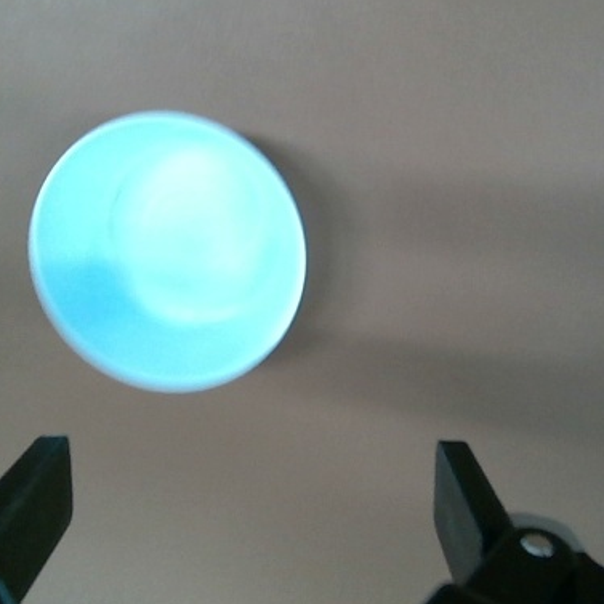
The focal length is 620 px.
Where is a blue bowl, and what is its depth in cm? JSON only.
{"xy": [170, 249], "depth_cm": 30.3}
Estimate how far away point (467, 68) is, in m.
0.278
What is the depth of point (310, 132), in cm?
29.1
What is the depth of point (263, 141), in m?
0.294
